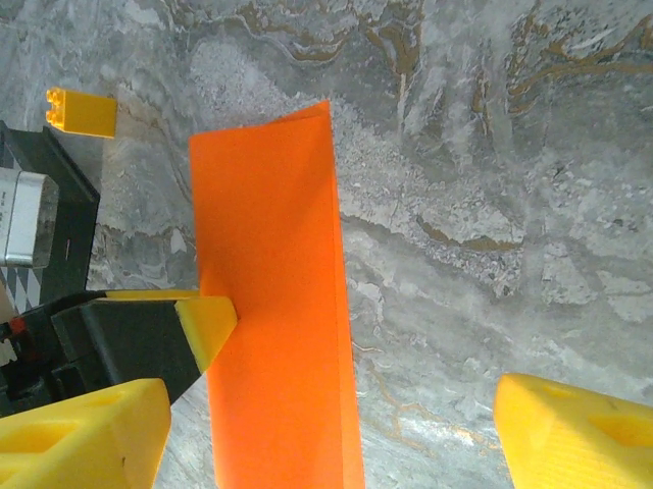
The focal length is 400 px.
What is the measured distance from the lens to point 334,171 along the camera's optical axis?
0.602 ft

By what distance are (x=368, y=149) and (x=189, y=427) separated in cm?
24.2

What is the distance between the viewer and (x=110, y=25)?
0.331 m

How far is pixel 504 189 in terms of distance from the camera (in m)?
0.135

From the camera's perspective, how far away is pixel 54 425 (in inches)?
2.80

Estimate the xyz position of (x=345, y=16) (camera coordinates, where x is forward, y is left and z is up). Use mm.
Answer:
(174, -8, 101)

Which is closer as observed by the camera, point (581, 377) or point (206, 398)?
point (581, 377)

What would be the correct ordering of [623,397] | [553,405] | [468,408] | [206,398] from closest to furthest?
1. [553,405]
2. [623,397]
3. [468,408]
4. [206,398]

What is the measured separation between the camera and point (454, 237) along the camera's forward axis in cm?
14.8

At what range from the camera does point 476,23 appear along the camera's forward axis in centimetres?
13.7

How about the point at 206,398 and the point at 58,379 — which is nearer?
the point at 58,379

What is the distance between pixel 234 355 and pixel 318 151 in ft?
0.411

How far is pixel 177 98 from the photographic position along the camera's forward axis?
27.0 centimetres

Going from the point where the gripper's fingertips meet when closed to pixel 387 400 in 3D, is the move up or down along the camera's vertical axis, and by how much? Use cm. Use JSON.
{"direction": "down", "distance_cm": 3.3}

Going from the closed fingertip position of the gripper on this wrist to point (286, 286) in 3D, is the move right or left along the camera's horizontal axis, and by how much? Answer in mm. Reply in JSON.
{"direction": "left", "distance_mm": 23}

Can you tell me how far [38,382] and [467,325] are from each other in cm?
16.5

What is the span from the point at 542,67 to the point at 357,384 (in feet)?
0.474

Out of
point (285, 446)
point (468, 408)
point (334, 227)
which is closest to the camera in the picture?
point (468, 408)

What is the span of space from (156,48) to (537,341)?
30.1 centimetres

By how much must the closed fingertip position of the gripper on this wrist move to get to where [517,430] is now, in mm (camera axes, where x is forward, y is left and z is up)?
(-9, -39, -4)

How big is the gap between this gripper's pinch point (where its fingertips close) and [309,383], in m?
0.112

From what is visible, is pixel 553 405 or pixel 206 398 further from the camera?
pixel 206 398

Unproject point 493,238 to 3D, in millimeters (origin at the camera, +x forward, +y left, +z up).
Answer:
(139, -58, 2)

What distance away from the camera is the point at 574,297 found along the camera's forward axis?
0.124 m

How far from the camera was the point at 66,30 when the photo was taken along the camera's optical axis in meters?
0.400

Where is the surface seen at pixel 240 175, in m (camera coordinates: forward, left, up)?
(0.225, 0.049, 0.039)

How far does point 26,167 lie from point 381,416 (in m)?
0.405
